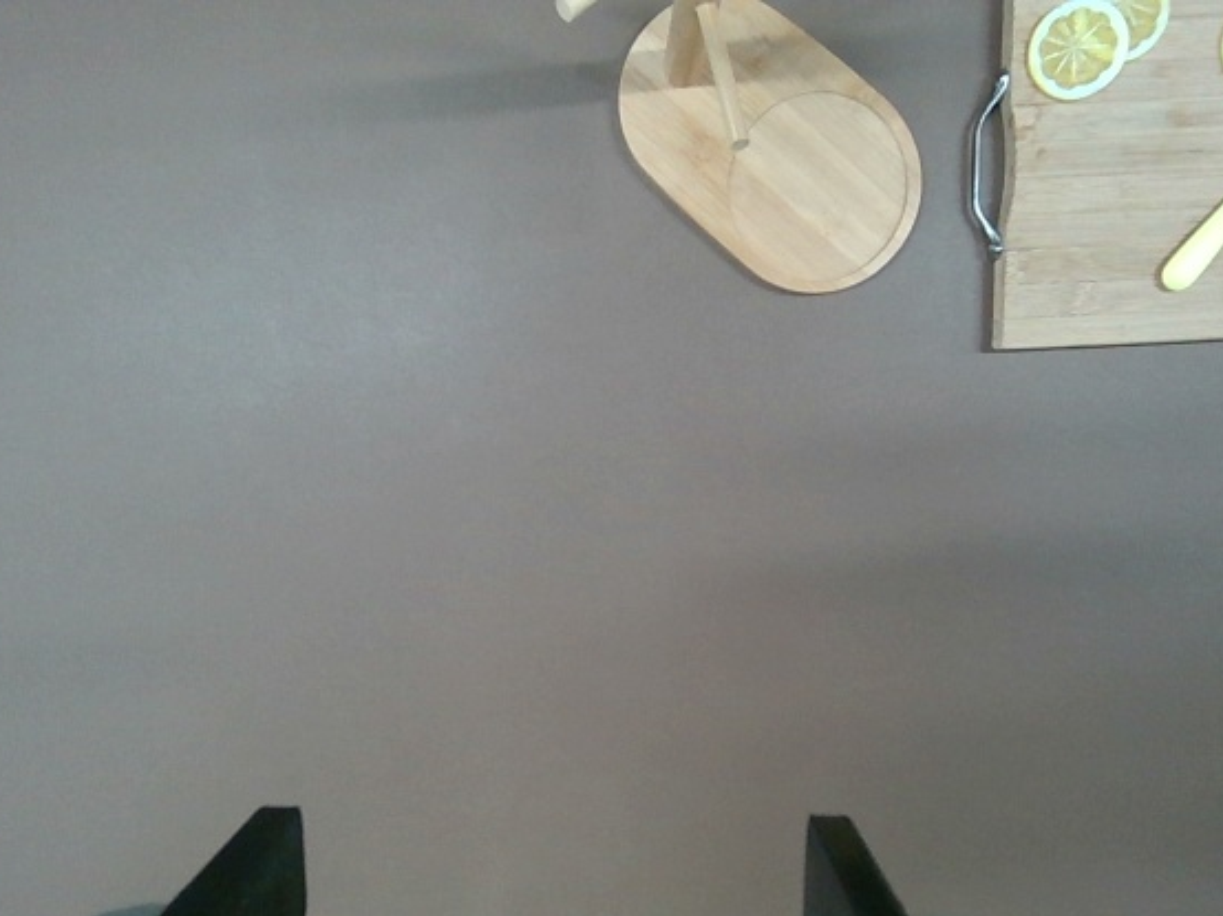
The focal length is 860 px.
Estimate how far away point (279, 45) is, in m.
0.55
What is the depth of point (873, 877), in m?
0.13
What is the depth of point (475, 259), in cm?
58.0
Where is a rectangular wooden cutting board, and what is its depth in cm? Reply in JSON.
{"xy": [1120, 171], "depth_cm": 55.3}
